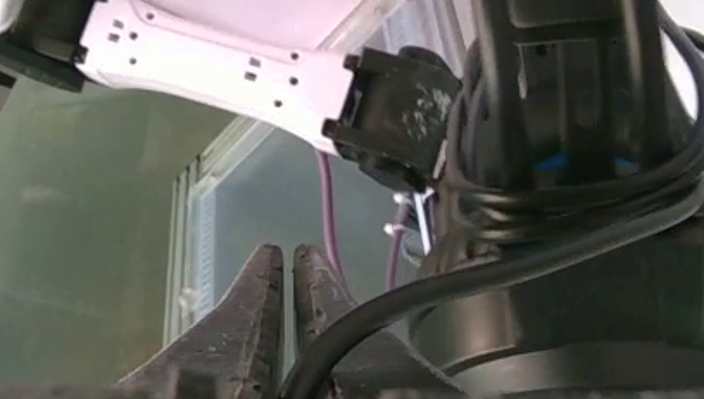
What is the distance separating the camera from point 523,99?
0.536ft

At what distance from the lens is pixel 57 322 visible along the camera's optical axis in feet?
5.590

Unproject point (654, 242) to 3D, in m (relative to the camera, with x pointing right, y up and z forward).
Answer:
(0.066, -0.009, 0.168)

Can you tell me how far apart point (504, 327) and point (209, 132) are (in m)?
0.924

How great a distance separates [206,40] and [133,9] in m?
0.060

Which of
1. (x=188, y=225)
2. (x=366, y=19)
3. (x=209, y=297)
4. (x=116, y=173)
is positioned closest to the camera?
(x=366, y=19)

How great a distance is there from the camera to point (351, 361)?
0.085 m

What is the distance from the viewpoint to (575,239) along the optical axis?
0.520ft

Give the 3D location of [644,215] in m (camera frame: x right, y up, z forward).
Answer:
(0.061, -0.003, 0.162)

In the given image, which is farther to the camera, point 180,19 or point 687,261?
point 180,19

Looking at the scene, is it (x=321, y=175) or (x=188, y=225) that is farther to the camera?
(x=188, y=225)

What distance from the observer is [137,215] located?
5.267 feet

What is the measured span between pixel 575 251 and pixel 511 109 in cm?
3.3

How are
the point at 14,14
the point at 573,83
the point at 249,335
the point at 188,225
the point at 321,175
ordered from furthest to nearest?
1. the point at 188,225
2. the point at 321,175
3. the point at 14,14
4. the point at 573,83
5. the point at 249,335

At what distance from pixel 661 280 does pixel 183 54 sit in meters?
0.396

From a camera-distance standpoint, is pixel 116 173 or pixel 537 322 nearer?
pixel 537 322

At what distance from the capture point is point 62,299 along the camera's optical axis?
1.673 metres

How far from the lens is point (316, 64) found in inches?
19.14

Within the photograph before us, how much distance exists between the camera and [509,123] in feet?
0.545

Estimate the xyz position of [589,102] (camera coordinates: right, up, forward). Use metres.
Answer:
(0.050, 0.021, 0.160)

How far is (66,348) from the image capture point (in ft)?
5.760

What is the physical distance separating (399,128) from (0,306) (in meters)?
1.447
